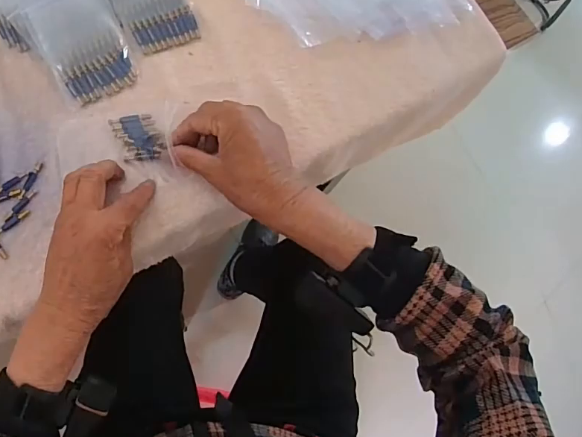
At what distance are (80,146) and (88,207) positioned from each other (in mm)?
88

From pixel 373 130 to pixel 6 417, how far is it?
0.423m

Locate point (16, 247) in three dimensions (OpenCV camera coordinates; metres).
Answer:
(-0.233, 0.025, 0.342)

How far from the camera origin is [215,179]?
1.183 ft

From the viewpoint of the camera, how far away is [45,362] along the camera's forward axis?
0.963 ft

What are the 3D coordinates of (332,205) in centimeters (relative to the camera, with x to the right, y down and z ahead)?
(3.3, -1.0, 36.2)

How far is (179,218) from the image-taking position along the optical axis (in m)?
0.382

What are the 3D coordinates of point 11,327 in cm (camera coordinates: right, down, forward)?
(-23.6, 9.7, 33.5)

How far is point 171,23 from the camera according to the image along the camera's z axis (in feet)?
1.397

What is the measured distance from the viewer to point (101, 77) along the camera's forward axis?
0.393 m

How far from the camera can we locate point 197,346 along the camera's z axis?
1083 mm

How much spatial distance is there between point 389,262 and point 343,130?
0.149 meters

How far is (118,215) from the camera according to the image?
12.93 inches

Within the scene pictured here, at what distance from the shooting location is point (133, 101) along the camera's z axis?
40.1 centimetres

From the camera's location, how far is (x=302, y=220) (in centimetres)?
34.7
